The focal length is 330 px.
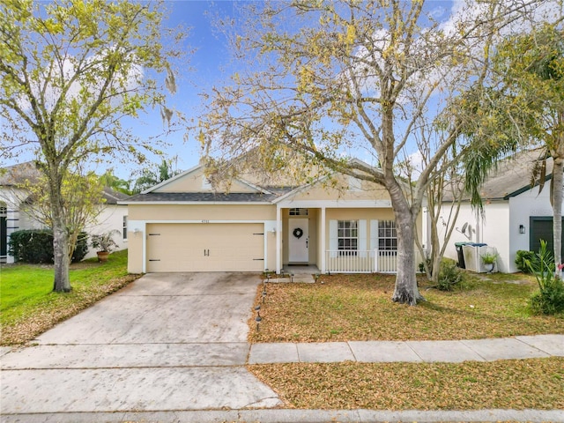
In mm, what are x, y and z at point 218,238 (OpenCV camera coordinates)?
(-2571, 1081, 13102)

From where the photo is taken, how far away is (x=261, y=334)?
6215 mm

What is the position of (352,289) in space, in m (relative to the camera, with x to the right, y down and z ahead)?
(2.18, 2.39, 9.98)

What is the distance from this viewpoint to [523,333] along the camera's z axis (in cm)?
618

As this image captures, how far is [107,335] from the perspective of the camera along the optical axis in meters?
6.36

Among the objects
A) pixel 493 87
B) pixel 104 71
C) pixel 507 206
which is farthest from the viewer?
pixel 507 206

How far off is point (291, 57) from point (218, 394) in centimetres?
691

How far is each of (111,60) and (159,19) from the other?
1825 mm

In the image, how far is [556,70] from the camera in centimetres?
730

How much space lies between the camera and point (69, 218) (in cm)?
1236

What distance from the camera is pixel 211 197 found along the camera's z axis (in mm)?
13211

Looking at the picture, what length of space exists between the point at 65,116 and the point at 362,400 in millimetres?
10070

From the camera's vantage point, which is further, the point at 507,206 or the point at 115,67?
the point at 507,206

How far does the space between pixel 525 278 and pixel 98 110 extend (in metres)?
14.8

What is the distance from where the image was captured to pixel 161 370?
15.8 ft

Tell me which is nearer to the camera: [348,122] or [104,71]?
[348,122]

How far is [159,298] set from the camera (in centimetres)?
924

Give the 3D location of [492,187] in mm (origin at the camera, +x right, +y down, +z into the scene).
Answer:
(9142, -1054, 14164)

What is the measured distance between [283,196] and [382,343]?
24.0 feet

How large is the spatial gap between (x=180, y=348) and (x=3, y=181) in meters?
14.2

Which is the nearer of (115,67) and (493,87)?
(493,87)

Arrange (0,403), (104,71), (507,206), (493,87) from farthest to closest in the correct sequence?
(507,206)
(104,71)
(493,87)
(0,403)

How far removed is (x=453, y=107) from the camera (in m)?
6.66
